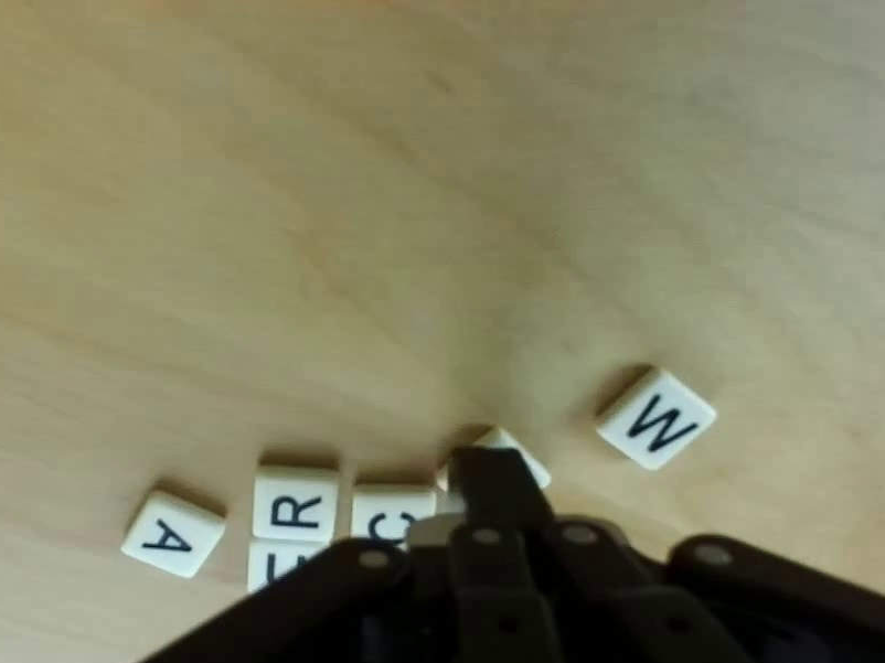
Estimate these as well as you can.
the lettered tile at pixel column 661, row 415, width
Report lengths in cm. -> 1.9 cm
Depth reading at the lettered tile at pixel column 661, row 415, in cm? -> 16.9 cm
